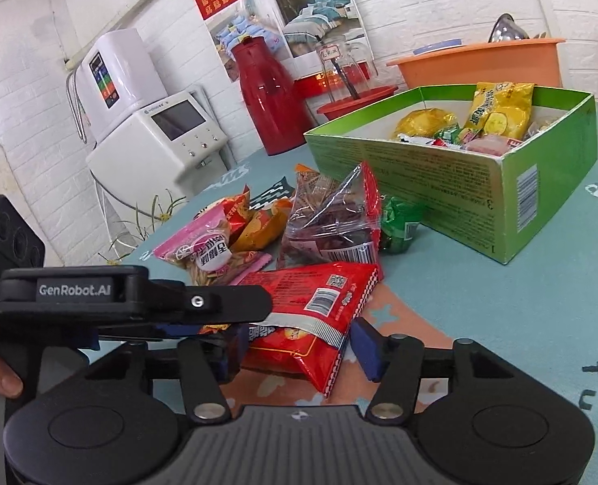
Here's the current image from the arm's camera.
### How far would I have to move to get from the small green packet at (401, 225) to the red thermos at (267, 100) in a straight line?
That's roughly 0.555 meters.

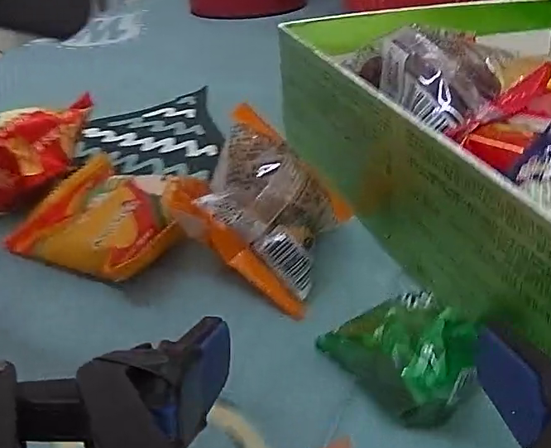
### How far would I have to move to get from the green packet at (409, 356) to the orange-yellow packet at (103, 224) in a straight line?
That's roughly 0.142 meters.

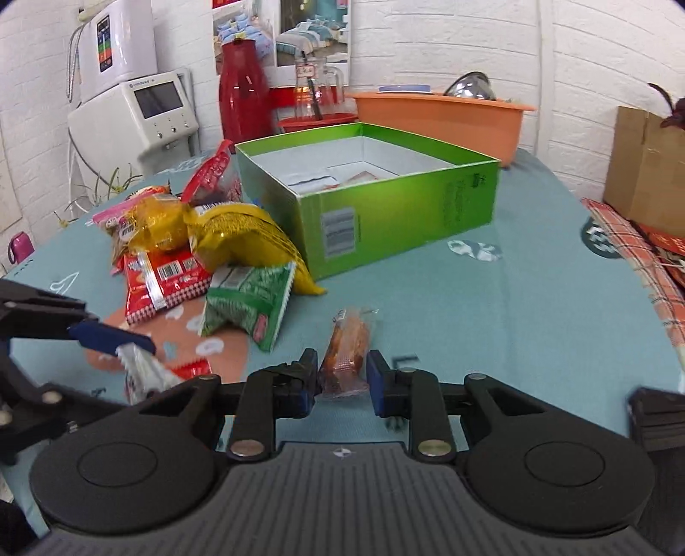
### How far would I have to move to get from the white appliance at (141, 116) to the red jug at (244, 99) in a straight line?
That's roughly 0.301 meters.

